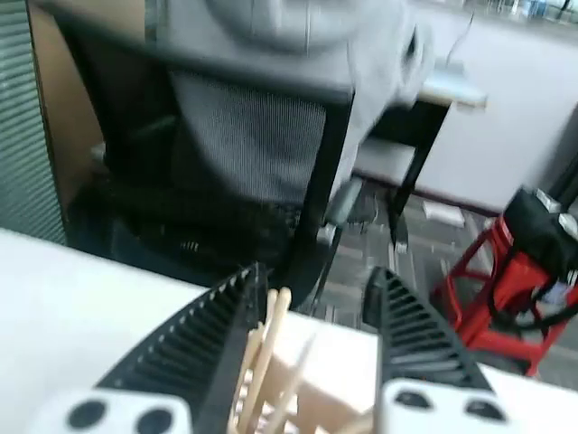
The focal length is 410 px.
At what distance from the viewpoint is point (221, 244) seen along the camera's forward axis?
83.1cm

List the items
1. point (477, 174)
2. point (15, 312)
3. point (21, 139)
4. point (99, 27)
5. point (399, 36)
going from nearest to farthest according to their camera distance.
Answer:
point (15, 312) → point (99, 27) → point (399, 36) → point (21, 139) → point (477, 174)

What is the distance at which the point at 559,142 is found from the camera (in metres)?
1.912

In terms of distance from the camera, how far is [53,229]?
1.126 meters

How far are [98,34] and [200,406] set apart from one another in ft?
2.058

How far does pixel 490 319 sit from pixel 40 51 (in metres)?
1.461

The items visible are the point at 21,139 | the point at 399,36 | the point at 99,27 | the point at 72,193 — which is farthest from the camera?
the point at 72,193

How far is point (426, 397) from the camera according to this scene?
0.251ft

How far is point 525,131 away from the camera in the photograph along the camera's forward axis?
191.9 centimetres

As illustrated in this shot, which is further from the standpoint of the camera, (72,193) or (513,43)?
(513,43)

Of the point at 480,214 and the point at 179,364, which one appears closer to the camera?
the point at 179,364

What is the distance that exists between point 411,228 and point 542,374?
797 mm

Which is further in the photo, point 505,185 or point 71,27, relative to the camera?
point 505,185

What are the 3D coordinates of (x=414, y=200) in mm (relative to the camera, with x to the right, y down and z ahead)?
(632, -91, 2198)

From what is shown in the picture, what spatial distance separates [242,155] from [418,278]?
121.5cm

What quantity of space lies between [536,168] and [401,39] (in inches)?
61.28

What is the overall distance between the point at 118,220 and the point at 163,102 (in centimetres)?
30.2

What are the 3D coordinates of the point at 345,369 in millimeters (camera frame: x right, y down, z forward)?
(46, 145, 391)

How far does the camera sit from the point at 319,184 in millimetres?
667

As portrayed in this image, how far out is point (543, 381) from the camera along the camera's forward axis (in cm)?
141.7

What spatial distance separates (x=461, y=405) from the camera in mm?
74

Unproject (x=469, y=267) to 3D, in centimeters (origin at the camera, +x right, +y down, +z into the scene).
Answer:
(71.0, 20.6, 168.4)

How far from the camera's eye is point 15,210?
98.1cm
